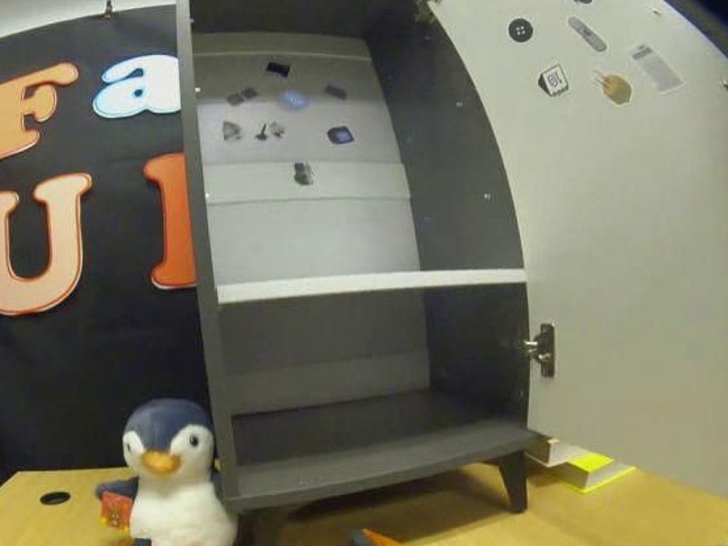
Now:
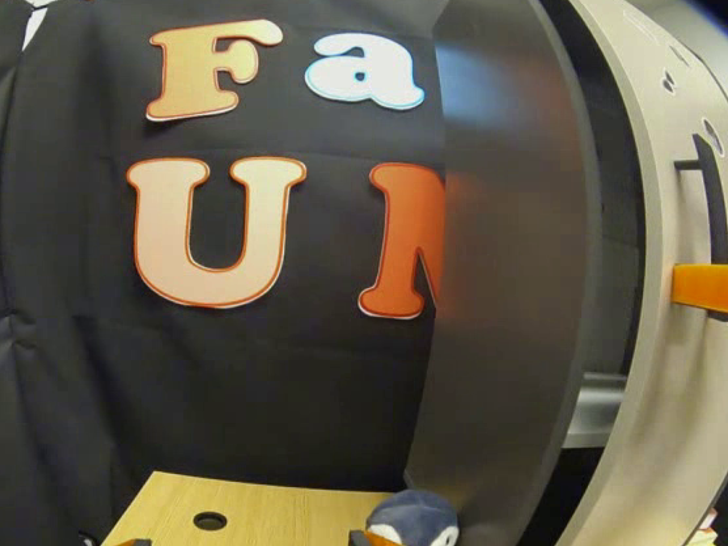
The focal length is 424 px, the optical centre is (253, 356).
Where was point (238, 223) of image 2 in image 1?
[44, 235]
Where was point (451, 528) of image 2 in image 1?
[194, 427]
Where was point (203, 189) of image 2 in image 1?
[15, 214]
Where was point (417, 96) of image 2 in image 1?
[181, 97]
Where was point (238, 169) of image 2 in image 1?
[39, 191]
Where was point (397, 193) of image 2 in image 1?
[168, 180]
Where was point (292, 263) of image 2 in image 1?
[91, 259]
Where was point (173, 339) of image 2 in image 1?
[13, 350]
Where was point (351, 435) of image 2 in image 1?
hidden
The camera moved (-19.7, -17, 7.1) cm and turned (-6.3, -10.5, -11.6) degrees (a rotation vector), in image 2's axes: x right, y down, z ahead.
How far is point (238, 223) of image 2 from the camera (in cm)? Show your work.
Match in image 1: (44, 235)
Lens distortion: too large to triangulate
Estimated depth: about 73.9 cm
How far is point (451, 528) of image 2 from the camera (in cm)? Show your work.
Match in image 1: (194, 427)
Lens distortion: too large to triangulate
Estimated depth: about 36.9 cm
